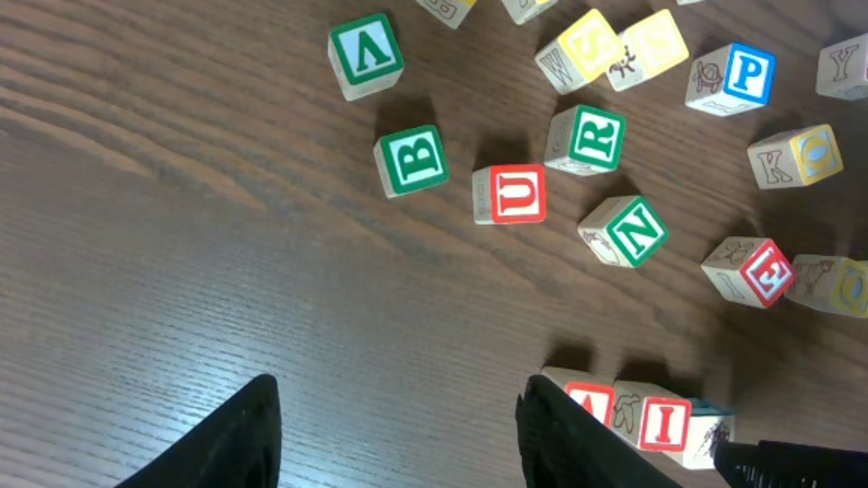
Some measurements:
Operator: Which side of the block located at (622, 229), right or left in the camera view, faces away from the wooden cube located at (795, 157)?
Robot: Left.
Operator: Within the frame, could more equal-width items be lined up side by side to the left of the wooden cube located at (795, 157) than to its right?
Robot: Yes.
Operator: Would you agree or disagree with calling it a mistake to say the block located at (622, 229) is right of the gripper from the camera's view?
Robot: Disagree.
